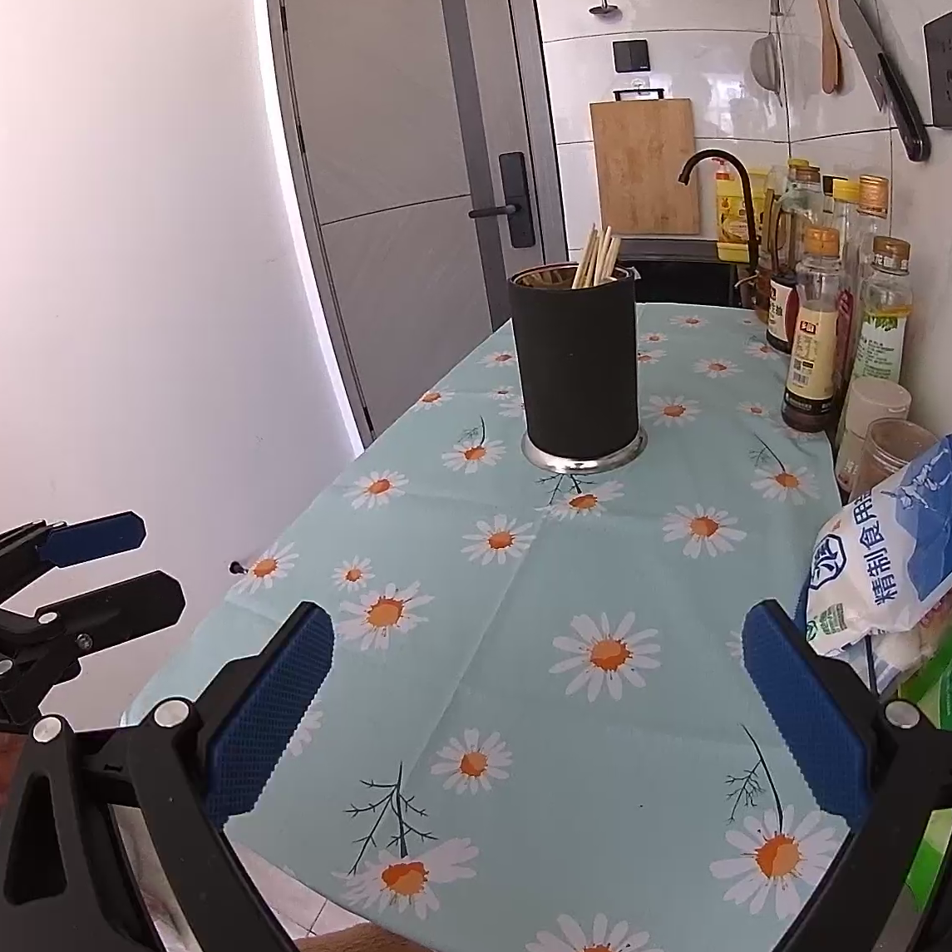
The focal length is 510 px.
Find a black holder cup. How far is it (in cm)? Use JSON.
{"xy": [574, 337], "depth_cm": 38.9}
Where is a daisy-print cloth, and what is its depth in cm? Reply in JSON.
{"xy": [538, 768], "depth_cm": 23.3}
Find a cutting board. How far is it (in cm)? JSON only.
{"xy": [644, 138], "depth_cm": 104.9}
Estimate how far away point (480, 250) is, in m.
1.42
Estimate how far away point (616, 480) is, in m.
0.44
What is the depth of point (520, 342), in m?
0.42
